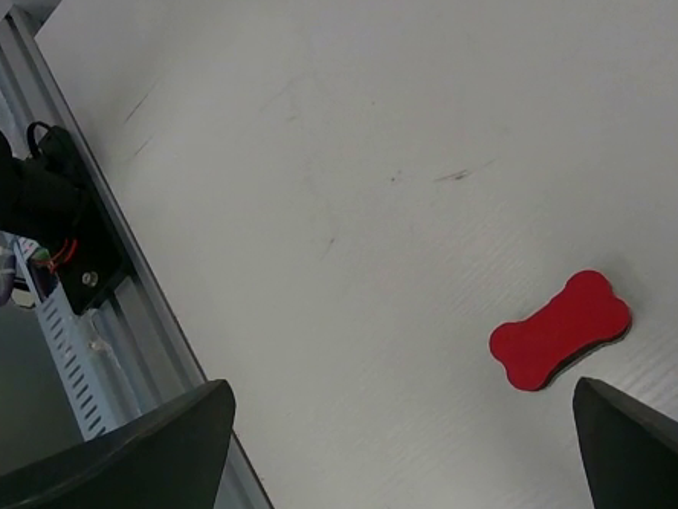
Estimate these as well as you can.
Would a 200 millimetres advance of the TCP along its approach vector fall short of the red eraser?
No.
Do I correct left or right to get aligned with the red eraser?
Right.
